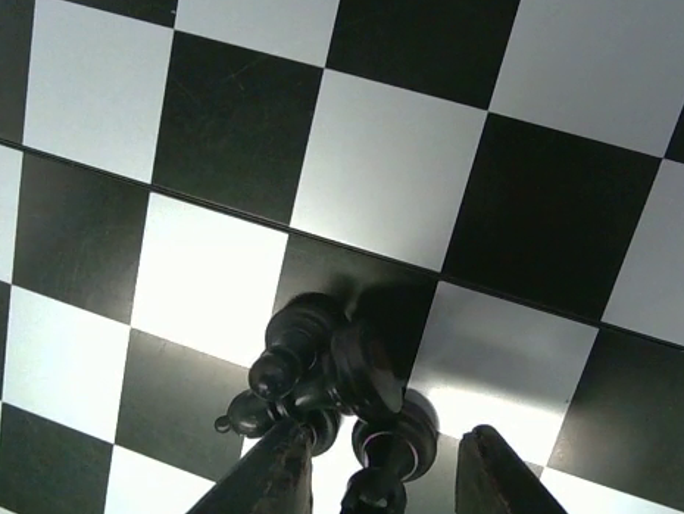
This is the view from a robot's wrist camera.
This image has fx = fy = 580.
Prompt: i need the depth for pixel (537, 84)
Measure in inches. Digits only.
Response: 3.9

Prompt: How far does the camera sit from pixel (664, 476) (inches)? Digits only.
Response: 4.3

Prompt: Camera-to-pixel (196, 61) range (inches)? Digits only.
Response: 4.5

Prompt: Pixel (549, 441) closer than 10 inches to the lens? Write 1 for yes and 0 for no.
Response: 1

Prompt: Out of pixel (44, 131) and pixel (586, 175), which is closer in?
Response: pixel (586, 175)

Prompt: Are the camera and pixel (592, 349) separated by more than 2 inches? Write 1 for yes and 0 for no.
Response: 1

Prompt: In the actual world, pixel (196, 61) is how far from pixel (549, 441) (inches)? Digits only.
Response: 4.1

